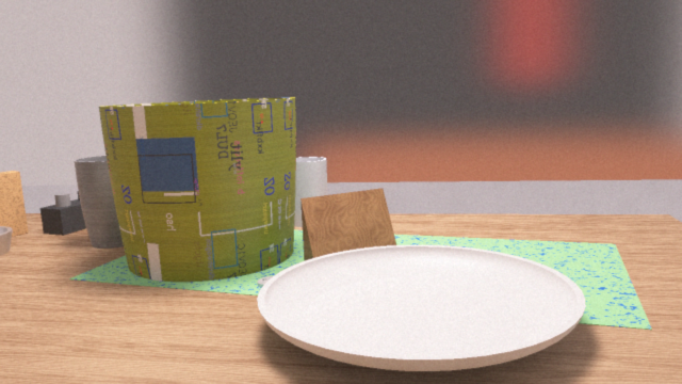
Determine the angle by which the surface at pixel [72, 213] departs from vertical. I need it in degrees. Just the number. 0
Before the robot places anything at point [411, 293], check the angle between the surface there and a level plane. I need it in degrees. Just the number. 0
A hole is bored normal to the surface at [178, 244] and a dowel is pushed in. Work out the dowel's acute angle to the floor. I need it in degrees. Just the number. 5
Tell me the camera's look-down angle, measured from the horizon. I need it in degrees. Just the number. 10
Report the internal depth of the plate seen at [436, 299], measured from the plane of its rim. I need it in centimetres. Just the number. 1.8
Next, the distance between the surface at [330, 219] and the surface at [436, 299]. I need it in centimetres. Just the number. 14.8
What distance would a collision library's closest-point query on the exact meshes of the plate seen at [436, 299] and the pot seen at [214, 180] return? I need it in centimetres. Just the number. 6.8
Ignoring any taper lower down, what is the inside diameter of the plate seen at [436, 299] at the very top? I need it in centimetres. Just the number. 21.0
